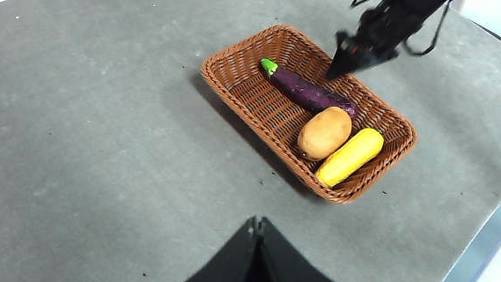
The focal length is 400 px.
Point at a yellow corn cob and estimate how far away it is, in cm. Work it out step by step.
Pixel: (349, 157)
Opposite edges: (341, 147), (359, 169)
Size in pixels = √((359 − 341)² + (169 − 147)²) = 28 px
Physical size ≈ 3.8 cm
Depth = focal length × physical size / size in pixels = 400 × 3.8 / 28 = 54.3 cm
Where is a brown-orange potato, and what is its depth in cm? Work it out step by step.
Pixel: (326, 132)
Opposite edges: (301, 152), (348, 114)
Size in pixels = √((348 − 301)² + (152 − 114)²) = 60 px
Physical size ≈ 8.8 cm
Depth = focal length × physical size / size in pixels = 400 × 8.8 / 60 = 58.7 cm
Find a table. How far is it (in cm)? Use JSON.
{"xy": [102, 114], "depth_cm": 58.8}
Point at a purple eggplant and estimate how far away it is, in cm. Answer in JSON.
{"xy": [308, 92], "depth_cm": 61.6}
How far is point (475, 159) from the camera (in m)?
0.66
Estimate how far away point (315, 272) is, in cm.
9.2
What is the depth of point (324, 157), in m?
0.56
